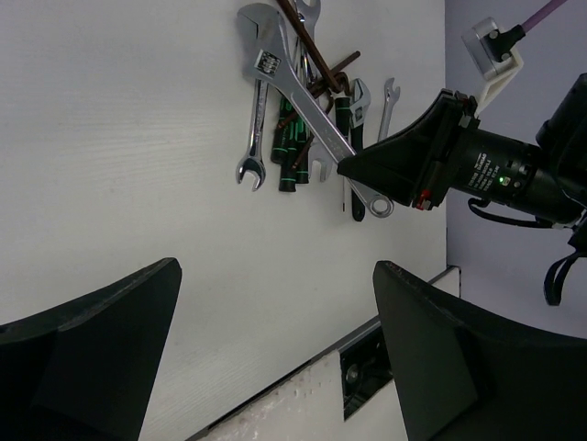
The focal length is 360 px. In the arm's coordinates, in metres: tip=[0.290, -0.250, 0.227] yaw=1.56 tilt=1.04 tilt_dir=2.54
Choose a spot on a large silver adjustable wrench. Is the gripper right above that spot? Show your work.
Large silver adjustable wrench: at (293, 87)
Where the gripper would land: (115, 231)
Error right in the image ≈ 0.151 m
Error up in the image ≈ 0.135 m
Image right, in the arm's axes = (cos(yaw), sin(yaw)) = (cos(1.56), sin(1.56)) = (0.011, 1.000)
Image up, in the arm's axes = (-sin(yaw), cos(yaw)) = (-1.000, 0.011)
Move = error right * image right + error up * image up = 0.151 * (0.011, 1.000) + 0.135 * (-1.000, 0.011) = (-0.133, 0.152) m
New position = tip + move = (0.290, -0.250) + (-0.133, 0.152) = (0.157, -0.098) m
Distance to move = sqrt((-0.133)^2 + 0.152^2) = 0.202 m
Lined up (within 0.02 m)? 0.202 >= 0.02, so no
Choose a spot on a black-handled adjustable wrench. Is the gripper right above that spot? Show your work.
Black-handled adjustable wrench: at (357, 105)
Where the gripper would land: (115, 231)
Error right in the image ≈ 0.295 m
Error up in the image ≈ 0.149 m
Image right, in the arm's axes = (cos(yaw), sin(yaw)) = (cos(1.56), sin(1.56)) = (0.011, 1.000)
Image up, in the arm's axes = (-sin(yaw), cos(yaw)) = (-1.000, 0.011)
Move = error right * image right + error up * image up = 0.295 * (0.011, 1.000) + 0.149 * (-1.000, 0.011) = (-0.146, 0.297) m
New position = tip + move = (0.290, -0.250) + (-0.146, 0.297) = (0.144, 0.047) m
Distance to move = sqrt((-0.146)^2 + 0.297^2) = 0.331 m
Lined up (within 0.02 m)? 0.331 >= 0.02, so no
